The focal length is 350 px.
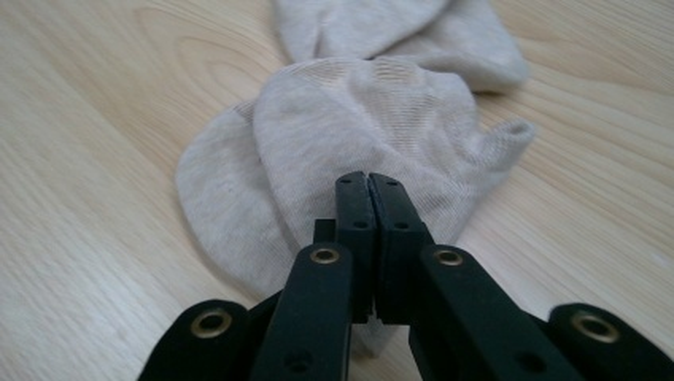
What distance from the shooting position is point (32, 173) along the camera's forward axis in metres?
0.118

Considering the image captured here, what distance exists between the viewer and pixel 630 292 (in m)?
0.110

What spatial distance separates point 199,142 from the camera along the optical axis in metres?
0.114

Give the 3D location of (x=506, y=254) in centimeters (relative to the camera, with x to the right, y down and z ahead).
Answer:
(5.6, 2.1, 11.4)

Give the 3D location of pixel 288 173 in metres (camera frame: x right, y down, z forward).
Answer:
(-0.014, -0.005, 0.101)

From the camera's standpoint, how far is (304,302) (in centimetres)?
5.9

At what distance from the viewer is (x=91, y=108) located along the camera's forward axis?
13.1 centimetres

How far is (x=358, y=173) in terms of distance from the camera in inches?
3.93

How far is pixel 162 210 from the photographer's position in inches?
4.51

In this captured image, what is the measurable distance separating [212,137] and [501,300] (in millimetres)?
92

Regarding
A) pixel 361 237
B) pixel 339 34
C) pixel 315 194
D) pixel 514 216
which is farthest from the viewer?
pixel 339 34

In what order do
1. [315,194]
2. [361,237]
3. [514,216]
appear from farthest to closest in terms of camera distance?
[514,216], [315,194], [361,237]

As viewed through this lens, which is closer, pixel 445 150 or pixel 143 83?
pixel 445 150

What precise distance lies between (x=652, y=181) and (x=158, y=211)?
0.180 meters

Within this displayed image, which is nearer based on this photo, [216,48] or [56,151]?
[56,151]

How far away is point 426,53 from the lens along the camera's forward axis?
146 mm

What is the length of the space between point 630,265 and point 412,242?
92mm

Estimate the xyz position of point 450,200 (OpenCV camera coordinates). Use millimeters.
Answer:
(33, 3, 101)

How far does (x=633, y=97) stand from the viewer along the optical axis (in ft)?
0.497

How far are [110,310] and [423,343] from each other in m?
0.088

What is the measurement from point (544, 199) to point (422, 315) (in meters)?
0.082

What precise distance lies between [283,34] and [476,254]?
0.122 m

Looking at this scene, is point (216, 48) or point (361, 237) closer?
point (361, 237)
